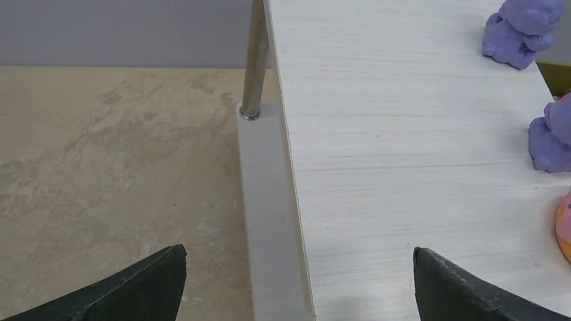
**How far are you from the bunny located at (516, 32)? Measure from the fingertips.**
8.8 inches

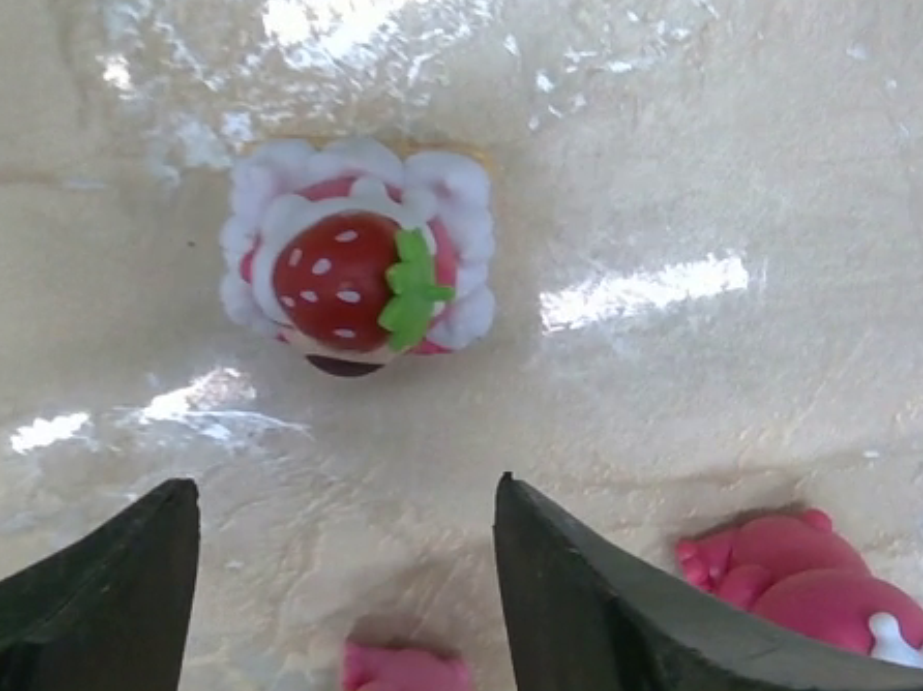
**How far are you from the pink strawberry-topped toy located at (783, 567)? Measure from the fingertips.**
3.9 inches

